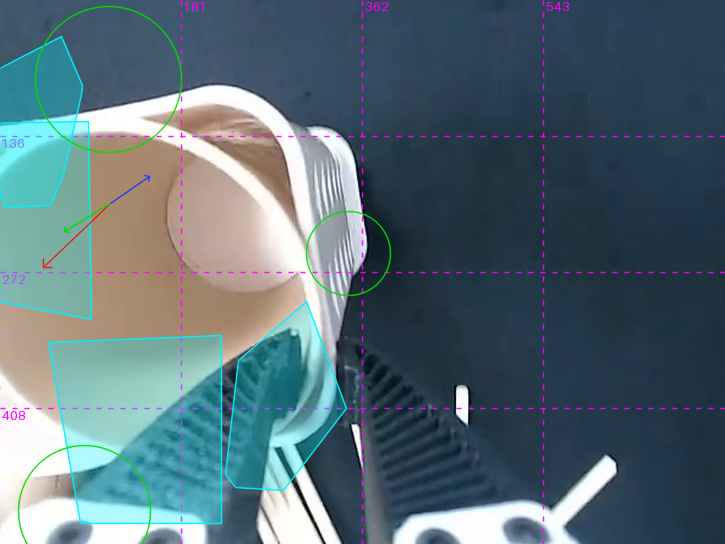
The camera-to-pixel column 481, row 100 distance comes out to 0.258 meters.
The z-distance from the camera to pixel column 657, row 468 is 0.256 meters.
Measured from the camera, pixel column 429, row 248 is 0.262 meters away.
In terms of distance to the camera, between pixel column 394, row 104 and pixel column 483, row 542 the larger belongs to pixel column 394, row 104.
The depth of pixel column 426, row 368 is 0.264 meters.
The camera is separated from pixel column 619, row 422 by 0.257 meters.
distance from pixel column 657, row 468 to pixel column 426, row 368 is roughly 0.111 meters
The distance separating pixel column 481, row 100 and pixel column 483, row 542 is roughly 0.219 meters.
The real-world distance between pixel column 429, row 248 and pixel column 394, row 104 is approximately 0.070 meters.
